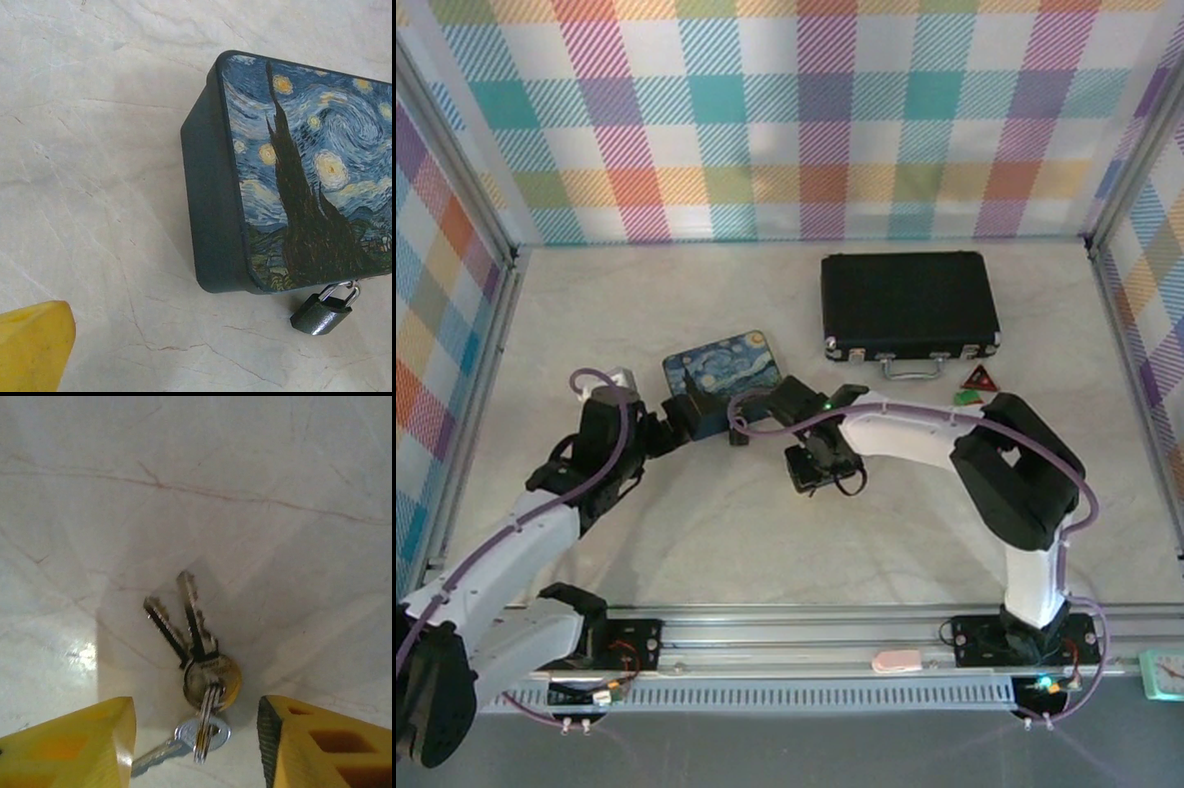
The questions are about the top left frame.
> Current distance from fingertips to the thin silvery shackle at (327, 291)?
5.0 in
